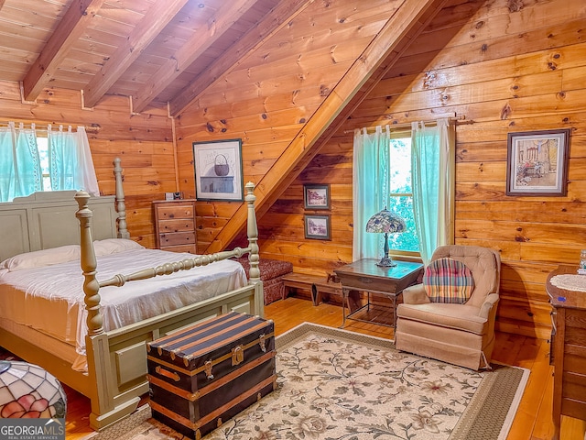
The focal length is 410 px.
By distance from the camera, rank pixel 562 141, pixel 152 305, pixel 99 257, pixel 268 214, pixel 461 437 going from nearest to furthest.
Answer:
1. pixel 461 437
2. pixel 152 305
3. pixel 562 141
4. pixel 99 257
5. pixel 268 214

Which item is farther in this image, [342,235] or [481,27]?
[342,235]

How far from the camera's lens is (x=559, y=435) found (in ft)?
7.22

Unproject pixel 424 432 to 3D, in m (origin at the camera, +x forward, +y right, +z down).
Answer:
(2.32, 0.75, 1.20)

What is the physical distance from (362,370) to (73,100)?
3962mm

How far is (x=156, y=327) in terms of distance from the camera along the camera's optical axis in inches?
109

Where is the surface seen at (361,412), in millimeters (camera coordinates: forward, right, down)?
(2527, 421, 1189)

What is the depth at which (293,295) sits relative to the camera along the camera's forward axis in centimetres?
504

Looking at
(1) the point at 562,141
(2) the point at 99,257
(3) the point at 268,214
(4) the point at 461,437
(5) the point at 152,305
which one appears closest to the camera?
(4) the point at 461,437

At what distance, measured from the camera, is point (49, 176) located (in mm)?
4164

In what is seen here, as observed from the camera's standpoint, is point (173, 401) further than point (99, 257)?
No

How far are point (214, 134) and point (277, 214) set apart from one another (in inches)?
48.3

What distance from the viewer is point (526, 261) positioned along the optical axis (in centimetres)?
354

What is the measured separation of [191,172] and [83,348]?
3.12 metres

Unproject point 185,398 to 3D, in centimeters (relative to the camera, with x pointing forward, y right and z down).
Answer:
(232, -61, 101)

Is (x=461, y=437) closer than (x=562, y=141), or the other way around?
(x=461, y=437)

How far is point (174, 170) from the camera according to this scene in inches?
211

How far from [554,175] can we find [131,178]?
436 centimetres

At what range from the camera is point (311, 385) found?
2.88 m

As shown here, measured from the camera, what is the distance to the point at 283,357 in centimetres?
333

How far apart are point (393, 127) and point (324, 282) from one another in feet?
5.89

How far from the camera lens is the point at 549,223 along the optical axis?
3.41 m

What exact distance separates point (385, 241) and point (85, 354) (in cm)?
272
